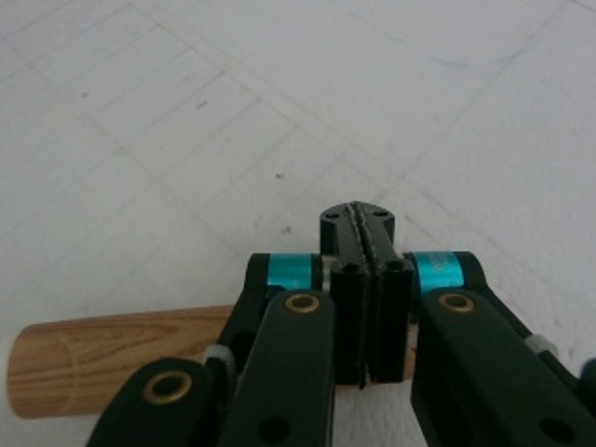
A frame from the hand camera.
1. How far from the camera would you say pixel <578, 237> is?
Roughly 12.0 centimeters.
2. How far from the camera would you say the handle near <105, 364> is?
Roughly 8.7 centimeters.
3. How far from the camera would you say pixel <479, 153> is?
Roughly 13.5 centimeters.
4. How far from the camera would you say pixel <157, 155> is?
Roughly 13.7 centimeters.
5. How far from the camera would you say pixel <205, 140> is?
Roughly 13.9 centimeters.
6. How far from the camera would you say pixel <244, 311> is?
Roughly 7.4 centimeters.
